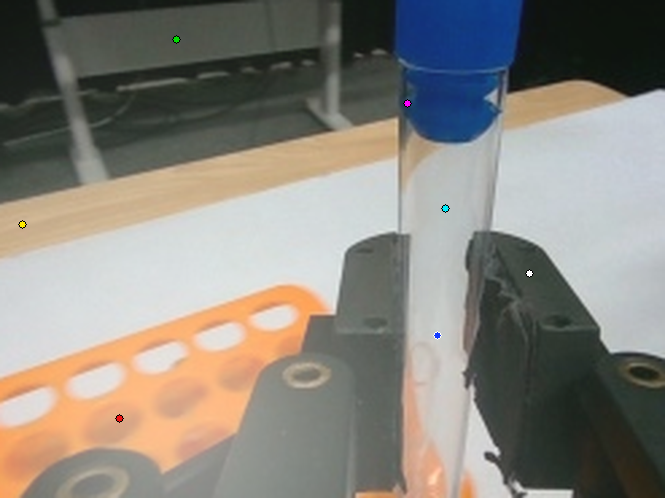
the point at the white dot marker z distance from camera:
8.4cm
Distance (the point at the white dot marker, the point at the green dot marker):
171.6cm
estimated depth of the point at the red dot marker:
19.7cm
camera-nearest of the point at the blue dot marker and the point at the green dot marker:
the point at the blue dot marker
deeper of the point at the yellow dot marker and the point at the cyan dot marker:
the point at the yellow dot marker
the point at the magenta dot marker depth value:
6.6cm
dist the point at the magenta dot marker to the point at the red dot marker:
16.9cm
